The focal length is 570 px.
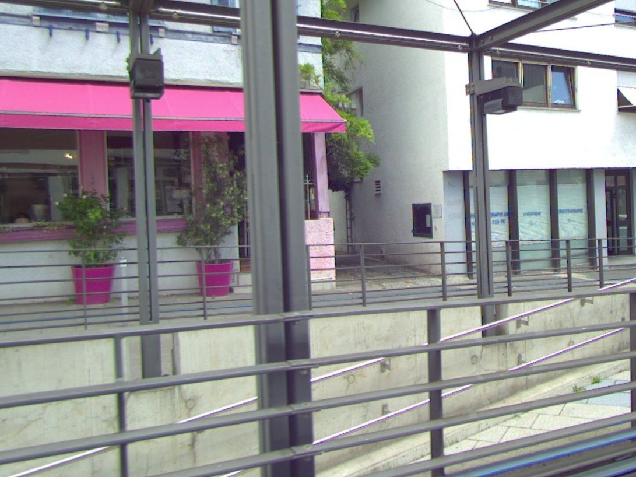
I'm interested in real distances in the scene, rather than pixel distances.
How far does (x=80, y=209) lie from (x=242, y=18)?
9.69m

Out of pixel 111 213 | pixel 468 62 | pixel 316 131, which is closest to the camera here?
pixel 468 62

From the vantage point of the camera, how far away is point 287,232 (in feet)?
40.3

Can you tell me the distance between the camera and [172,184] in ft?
43.3

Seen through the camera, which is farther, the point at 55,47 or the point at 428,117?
the point at 428,117

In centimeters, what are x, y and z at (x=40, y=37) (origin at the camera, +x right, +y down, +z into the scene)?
(-466, -331, 1031)

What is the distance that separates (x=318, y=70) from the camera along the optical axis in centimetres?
1198

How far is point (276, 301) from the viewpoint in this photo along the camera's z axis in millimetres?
9852

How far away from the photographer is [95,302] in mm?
10075

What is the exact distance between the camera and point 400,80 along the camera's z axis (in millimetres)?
14920

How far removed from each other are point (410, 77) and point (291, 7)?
13706mm

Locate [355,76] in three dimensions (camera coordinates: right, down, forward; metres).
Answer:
(1.20, -4.87, 17.76)

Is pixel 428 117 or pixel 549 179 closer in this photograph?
pixel 428 117

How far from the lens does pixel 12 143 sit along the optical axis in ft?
44.0

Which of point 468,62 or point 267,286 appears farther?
point 267,286

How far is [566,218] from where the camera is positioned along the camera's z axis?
1515 centimetres

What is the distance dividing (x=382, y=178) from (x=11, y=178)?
8.97 metres

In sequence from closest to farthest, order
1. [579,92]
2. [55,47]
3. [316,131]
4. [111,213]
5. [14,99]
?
[14,99]
[55,47]
[316,131]
[111,213]
[579,92]

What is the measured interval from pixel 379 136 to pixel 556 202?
17.3 ft

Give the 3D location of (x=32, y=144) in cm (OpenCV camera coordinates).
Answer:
(-623, -202, 1355)

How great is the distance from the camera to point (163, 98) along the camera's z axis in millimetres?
10176

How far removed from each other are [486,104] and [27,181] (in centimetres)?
1166

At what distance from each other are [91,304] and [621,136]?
13.9 metres
